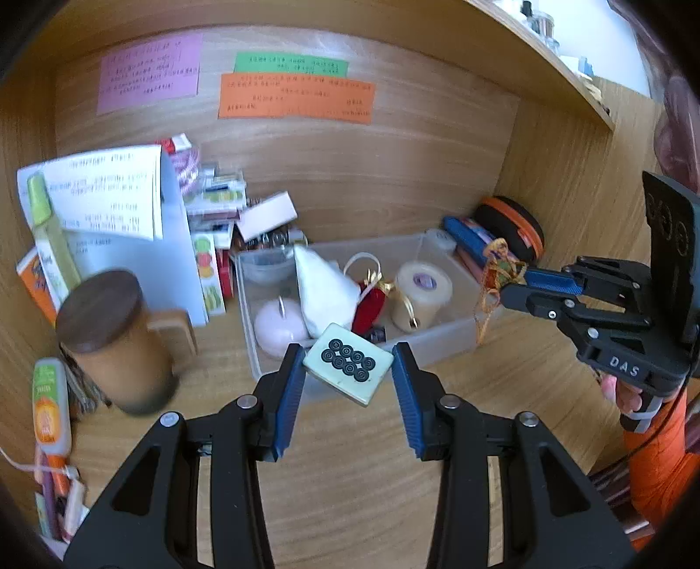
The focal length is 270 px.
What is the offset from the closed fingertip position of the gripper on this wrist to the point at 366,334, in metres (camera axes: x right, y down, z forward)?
(0.019, 0.021, 0.168)

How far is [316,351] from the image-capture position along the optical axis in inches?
4.52

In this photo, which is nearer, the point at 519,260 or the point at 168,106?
the point at 168,106

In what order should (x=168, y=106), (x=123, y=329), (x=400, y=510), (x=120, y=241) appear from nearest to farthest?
1. (x=123, y=329)
2. (x=400, y=510)
3. (x=120, y=241)
4. (x=168, y=106)

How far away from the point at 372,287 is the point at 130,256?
0.28m

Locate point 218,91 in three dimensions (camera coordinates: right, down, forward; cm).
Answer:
(-16.0, -23.5, 23.7)

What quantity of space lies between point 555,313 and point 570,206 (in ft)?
1.21

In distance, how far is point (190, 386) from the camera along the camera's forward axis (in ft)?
0.73

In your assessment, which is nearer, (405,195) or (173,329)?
(173,329)

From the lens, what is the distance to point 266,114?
282 millimetres

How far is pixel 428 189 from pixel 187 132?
0.40 metres

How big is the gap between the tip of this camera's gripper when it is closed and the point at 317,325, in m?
0.12

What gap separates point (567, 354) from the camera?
1.064 ft

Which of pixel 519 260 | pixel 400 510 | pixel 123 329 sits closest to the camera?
pixel 123 329

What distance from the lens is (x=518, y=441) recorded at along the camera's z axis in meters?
0.06

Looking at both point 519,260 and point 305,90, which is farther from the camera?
point 519,260

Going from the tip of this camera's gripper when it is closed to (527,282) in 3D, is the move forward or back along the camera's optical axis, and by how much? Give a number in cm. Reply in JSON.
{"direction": "forward", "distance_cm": 3.0}

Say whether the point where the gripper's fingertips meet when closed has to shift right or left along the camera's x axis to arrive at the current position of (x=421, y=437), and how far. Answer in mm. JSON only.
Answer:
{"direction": "right", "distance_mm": 21}

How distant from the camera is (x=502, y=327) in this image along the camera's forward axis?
359mm

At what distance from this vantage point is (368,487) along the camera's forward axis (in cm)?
17.8

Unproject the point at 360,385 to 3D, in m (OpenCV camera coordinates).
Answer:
(0.004, 0.042, 0.106)

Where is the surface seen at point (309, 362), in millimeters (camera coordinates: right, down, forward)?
(-17, 34, 111)

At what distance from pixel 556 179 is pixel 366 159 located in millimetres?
348

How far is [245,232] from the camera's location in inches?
11.84

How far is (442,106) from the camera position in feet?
1.15

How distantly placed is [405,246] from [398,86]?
0.24m

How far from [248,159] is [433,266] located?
0.28m
